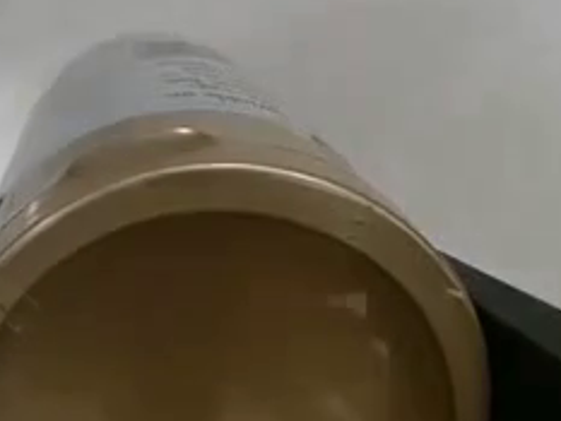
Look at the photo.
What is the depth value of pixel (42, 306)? It's roughly 7.8 cm from the lens.
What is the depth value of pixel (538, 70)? It's roughly 31.8 cm from the lens.
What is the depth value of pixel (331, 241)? It's roughly 8.3 cm from the lens.
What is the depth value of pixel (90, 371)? It's roughly 8.2 cm from the lens.
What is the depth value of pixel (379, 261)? It's roughly 8.1 cm from the lens.
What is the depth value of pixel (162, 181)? It's roughly 7.5 cm from the lens.
